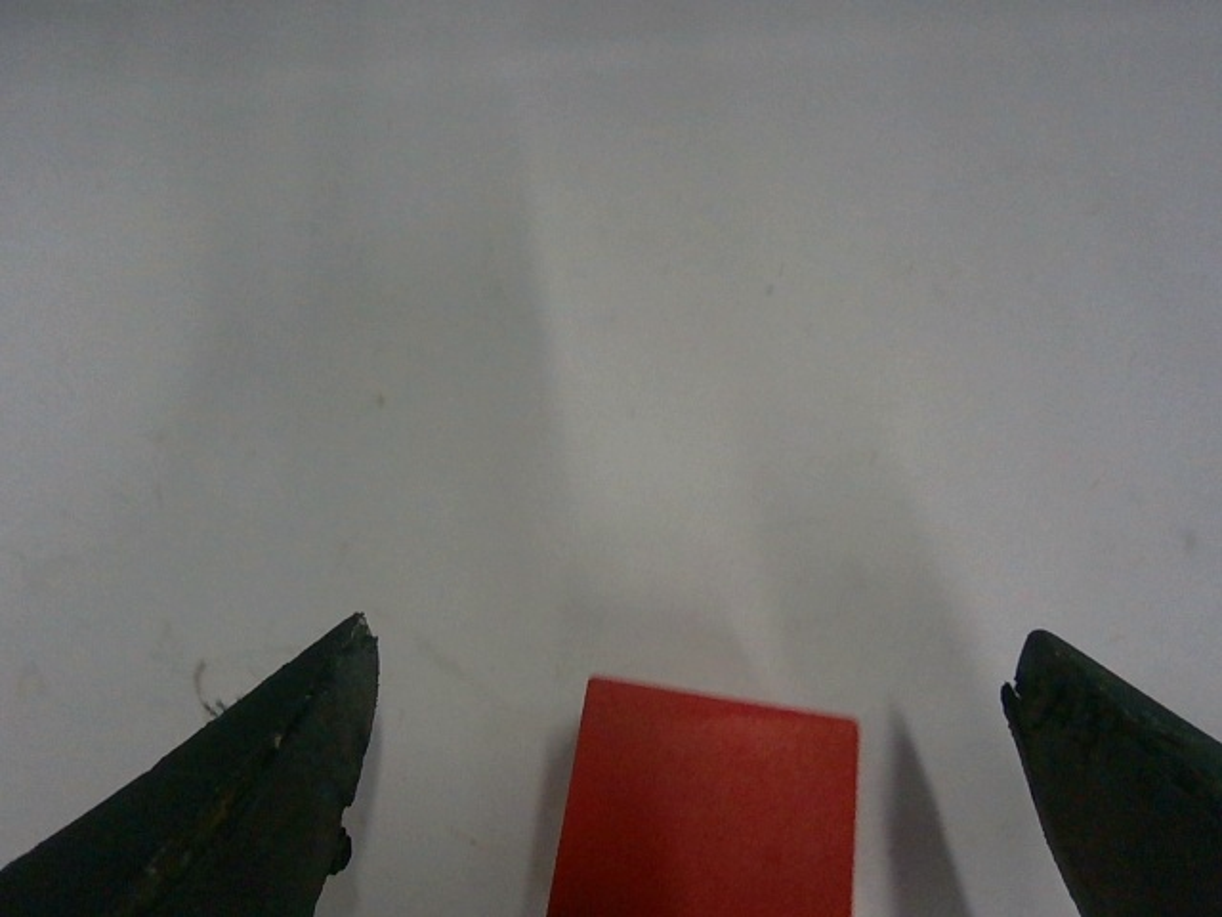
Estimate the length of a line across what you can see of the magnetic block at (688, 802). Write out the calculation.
Actual size ~ 3.2 cm
Edges: (567, 796), (855, 811)
Apparent size = sqrt((855 - 567)**2 + (811 - 796)**2) = 288 px
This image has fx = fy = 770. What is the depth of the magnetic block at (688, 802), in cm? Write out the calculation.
Distance = focal length * actual size / apparent size = 770 * 3.2 / 288 = 8.6 cm
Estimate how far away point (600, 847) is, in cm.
8.2
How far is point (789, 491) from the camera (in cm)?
13.8
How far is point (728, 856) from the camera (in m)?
0.082
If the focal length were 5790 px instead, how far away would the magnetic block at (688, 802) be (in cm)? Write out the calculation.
Distance = focal length * actual size / apparent size = 5790 * 3.2 / 288 = 64.3 cm
